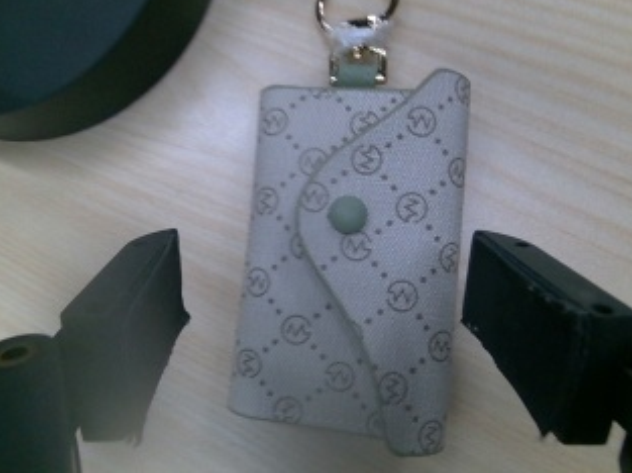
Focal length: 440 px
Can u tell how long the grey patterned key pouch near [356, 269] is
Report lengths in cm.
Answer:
10 centimeters
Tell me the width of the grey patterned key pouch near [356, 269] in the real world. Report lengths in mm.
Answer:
60 millimeters
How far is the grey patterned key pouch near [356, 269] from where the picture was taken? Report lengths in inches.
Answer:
5 inches
